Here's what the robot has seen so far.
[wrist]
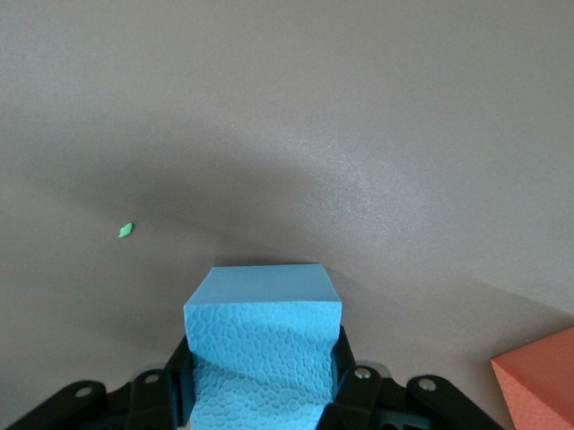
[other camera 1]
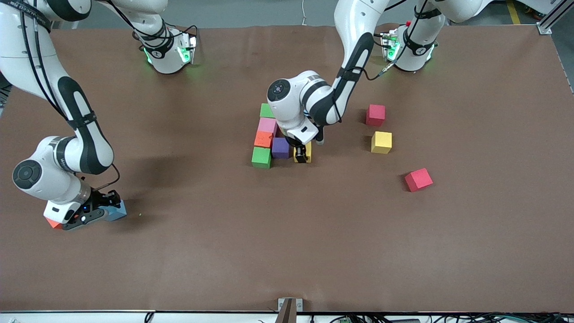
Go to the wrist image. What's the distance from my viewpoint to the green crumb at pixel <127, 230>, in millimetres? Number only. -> 180
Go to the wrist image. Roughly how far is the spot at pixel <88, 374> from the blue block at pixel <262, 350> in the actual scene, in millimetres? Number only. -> 118
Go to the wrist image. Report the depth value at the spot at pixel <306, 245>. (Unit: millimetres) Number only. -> 185
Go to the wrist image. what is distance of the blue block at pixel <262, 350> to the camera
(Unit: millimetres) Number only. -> 133
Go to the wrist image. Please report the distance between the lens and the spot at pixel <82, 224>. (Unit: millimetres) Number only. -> 179
